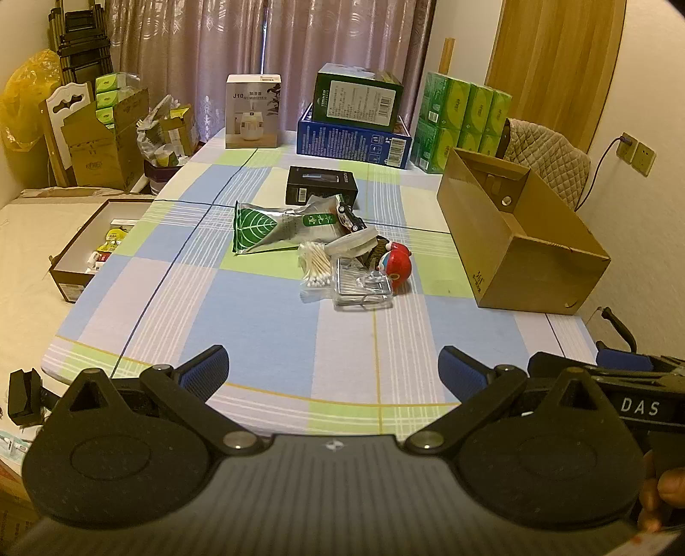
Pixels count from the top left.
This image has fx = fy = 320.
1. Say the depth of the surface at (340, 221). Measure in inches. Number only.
20.1
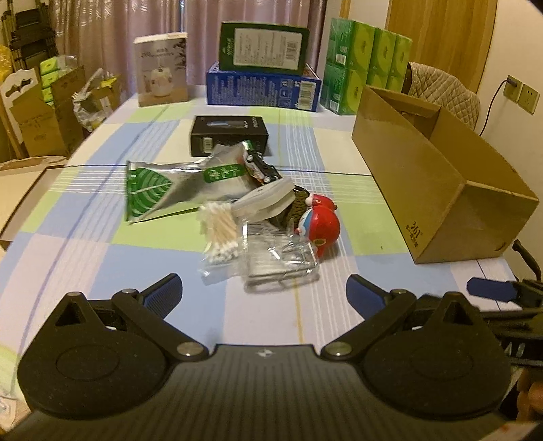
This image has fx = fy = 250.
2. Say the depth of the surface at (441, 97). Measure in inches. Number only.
26.4
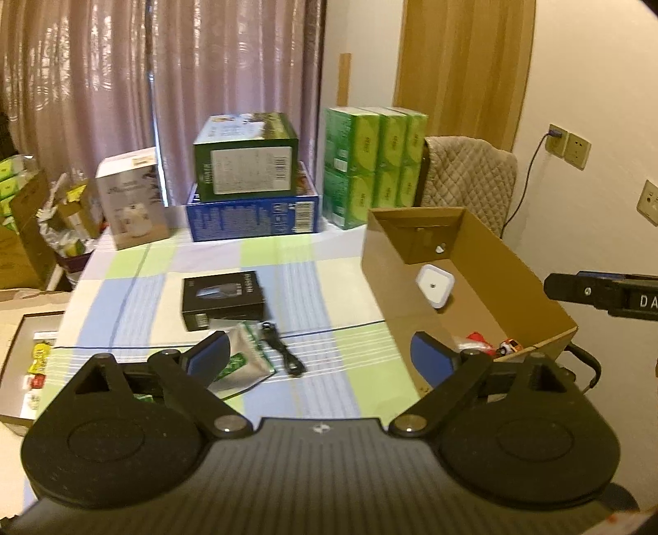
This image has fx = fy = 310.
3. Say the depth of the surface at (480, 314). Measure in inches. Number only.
20.0
